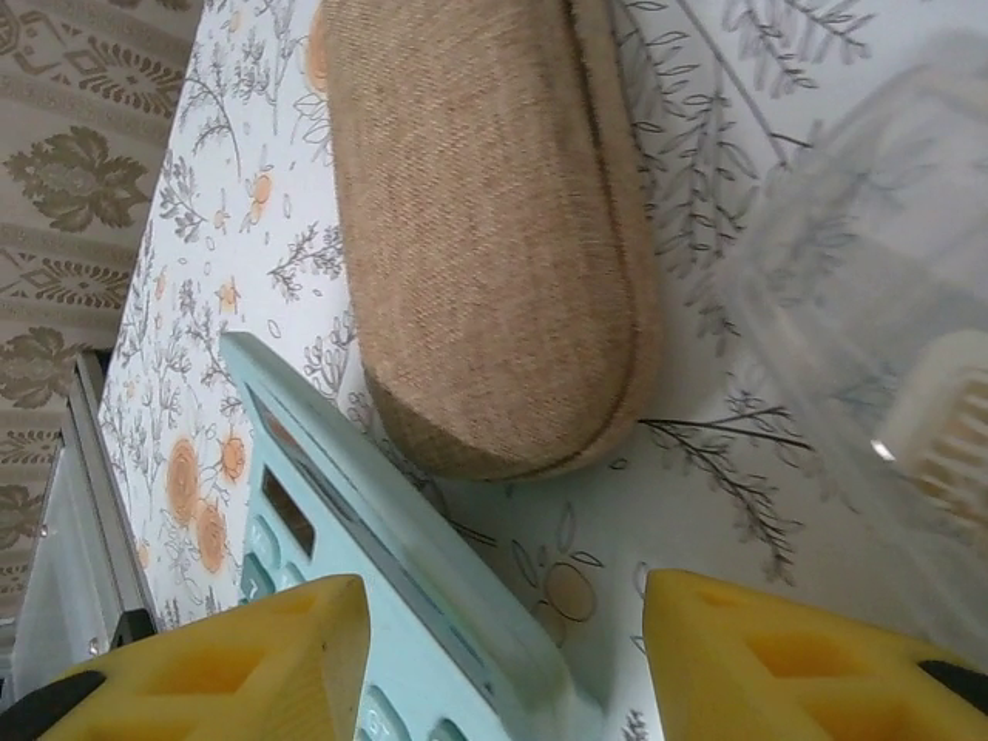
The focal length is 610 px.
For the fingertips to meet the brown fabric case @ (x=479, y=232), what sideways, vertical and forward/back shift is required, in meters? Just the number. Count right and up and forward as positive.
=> (-0.004, 0.050, 0.029)
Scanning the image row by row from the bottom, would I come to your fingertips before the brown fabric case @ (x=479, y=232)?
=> yes
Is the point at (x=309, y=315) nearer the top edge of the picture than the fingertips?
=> yes
